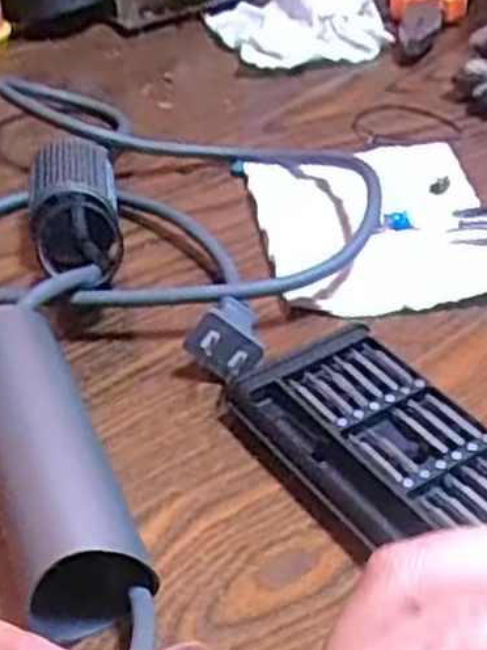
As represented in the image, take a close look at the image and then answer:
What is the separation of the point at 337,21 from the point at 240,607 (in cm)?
41.9

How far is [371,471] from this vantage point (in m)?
0.302

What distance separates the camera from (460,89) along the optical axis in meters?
0.527

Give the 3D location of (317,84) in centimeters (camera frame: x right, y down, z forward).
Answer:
(4.2, -13.1, 55.1)

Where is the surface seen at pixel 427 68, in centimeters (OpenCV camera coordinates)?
(10.5, -14.2, 56.3)

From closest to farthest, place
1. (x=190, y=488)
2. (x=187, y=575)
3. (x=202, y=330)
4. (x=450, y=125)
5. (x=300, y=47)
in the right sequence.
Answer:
1. (x=187, y=575)
2. (x=190, y=488)
3. (x=202, y=330)
4. (x=450, y=125)
5. (x=300, y=47)

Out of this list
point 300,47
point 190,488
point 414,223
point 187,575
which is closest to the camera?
point 187,575

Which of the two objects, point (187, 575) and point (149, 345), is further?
point (149, 345)

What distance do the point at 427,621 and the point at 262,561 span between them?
13.9 centimetres

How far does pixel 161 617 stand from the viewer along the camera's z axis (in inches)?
10.77

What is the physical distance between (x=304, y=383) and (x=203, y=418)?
40 mm

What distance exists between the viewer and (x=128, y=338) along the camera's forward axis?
38.3cm

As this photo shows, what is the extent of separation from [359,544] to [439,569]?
12.6 centimetres

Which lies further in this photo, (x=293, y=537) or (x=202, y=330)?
(x=202, y=330)

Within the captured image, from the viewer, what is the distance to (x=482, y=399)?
1.146 ft

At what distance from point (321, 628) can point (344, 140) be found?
29.8cm

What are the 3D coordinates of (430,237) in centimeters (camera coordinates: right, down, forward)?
(8.5, -3.8, 43.4)

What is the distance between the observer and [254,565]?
0.288 metres

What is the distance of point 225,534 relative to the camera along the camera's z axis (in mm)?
300

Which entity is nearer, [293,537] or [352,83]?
[293,537]

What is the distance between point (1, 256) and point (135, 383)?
4.36 inches

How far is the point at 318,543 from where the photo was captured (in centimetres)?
29.4

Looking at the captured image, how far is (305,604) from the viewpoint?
0.276m
